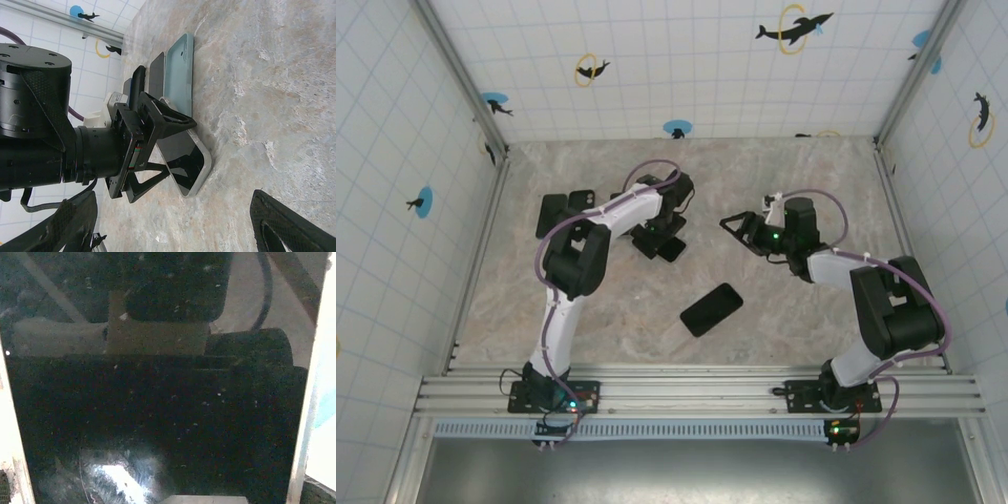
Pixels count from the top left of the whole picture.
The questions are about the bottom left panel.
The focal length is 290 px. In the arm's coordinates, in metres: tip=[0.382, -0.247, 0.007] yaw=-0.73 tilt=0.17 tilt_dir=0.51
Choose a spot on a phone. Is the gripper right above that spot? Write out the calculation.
Phone: at (155, 391)
Going straight down, the gripper lands at: (143, 485)
Gap right in the picture ≈ 0.004 m
Gap up in the picture ≈ 0.033 m
Picture right, in the arm's axes = (cos(yaw), sin(yaw)) = (cos(-0.73), sin(-0.73)) = (0.745, -0.667)
Picture up, in the arm's axes = (-sin(yaw), cos(yaw)) = (0.667, 0.745)
Move = gap right × picture right + gap up × picture up = 0.004 × (0.745, -0.667) + 0.033 × (0.667, 0.745) = (0.025, 0.022) m
Target = tip + move = (0.382, -0.247) + (0.025, 0.022) = (0.407, -0.225) m
Length of the move = √(0.025² + 0.022²) = 0.033 m
Lined up (within 0.02 m)? 0.033 ≥ 0.02, so no
